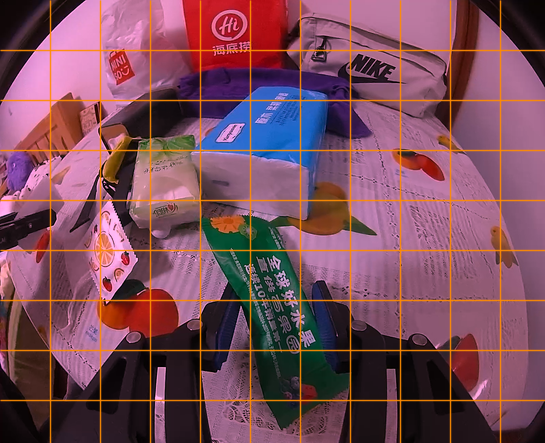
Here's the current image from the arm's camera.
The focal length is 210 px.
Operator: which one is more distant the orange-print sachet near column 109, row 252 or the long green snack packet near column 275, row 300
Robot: The orange-print sachet.
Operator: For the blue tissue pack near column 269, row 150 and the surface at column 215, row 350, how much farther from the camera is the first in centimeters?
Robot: Roughly 6.6cm.
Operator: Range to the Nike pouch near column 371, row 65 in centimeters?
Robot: Roughly 28.4cm.
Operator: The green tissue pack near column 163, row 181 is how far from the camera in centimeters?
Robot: Roughly 12.9cm.
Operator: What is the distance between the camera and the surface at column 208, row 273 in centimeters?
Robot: Roughly 14.0cm.
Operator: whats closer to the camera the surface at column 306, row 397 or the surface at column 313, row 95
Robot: The surface at column 306, row 397.
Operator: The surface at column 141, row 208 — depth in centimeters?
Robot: Roughly 12.3cm.
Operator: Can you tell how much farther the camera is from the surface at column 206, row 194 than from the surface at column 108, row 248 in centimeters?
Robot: Roughly 4.7cm.
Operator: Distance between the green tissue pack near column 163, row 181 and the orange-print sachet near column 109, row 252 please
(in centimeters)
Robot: Roughly 7.3cm.
